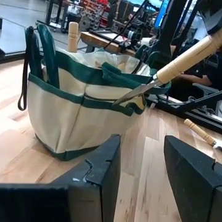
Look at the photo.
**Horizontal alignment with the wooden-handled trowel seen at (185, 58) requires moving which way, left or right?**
Looks like right.

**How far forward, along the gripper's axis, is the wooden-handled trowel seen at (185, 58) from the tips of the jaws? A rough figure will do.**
Looks like 5 inches.

